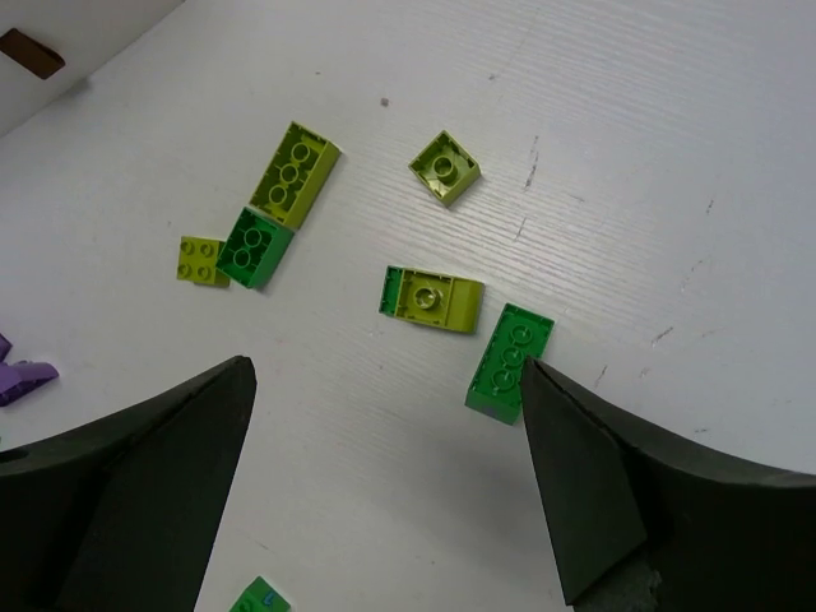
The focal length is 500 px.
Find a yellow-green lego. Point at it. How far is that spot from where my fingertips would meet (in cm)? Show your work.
Where the fingertips would meet: pixel (387, 369), depth ≈ 14.9 cm
Yellow-green lego: pixel (196, 251), depth ≈ 35.3 cm
Ahead = object depth − fingertip depth = 35.3 − 14.9 = 20.4 cm
Right of the fingertips ≈ -14.4 cm
Down from the fingertips ≈ -6.0 cm
Distance = √(ahead² + right² + down²) = √(20.4² + (-14.4)² + (-6.0)²) = 25.7 cm
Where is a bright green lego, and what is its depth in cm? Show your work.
Pixel: (296, 175)
Edge pixels: (273, 216), (317, 135)
Span in pixels = √((317 − 273)² + (216 − 135)²) = 92 px
Real span ≈ 6.2 cm
Depth = focal length × real span ÷ span in pixels = 500 × 6.2 ÷ 92 = 33.7 cm
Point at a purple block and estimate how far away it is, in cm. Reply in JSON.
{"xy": [21, 376], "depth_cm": 37.8}
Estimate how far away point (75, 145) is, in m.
0.401
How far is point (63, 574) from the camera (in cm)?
6.9
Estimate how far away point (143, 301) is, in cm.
38.5
